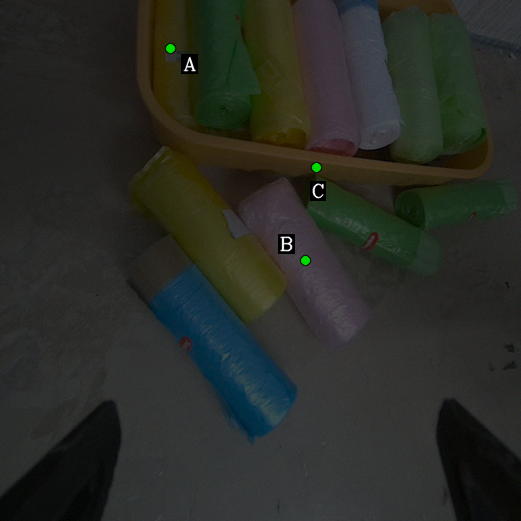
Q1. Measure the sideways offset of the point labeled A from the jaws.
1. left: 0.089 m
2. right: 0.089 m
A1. 1

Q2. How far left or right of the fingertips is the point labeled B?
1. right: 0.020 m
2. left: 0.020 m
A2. 1

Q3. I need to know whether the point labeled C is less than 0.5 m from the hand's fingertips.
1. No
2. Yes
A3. 2

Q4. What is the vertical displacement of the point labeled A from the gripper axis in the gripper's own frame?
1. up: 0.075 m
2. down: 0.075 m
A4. 1

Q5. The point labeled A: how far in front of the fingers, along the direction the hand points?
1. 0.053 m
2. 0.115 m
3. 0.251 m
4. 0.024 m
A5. 3

